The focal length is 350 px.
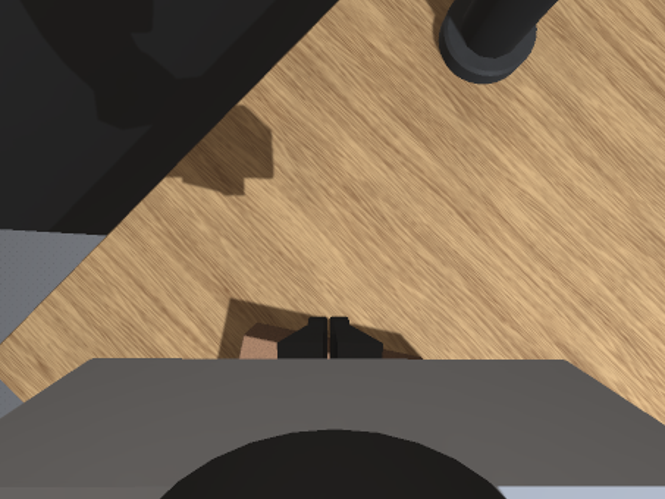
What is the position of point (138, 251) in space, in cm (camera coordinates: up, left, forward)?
(-0.2, 19.8, 35.1)

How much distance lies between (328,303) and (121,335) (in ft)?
0.70

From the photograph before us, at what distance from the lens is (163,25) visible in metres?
0.49

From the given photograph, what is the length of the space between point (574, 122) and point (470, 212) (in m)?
0.14

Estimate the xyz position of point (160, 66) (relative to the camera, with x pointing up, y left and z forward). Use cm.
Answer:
(28.7, 27.1, 54.0)

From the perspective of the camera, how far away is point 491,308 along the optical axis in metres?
0.35

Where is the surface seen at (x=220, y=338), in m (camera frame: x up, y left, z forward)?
(-0.090, 0.114, 0.351)

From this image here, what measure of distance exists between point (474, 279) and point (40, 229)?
0.71 meters

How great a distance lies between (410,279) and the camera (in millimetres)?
352

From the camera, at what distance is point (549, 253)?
0.35 metres

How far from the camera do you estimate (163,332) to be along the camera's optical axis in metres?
0.35

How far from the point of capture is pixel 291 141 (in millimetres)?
351

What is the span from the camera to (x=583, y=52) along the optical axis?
35.2cm

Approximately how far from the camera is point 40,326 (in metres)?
0.35

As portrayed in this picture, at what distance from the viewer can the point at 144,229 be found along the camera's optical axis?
0.35m
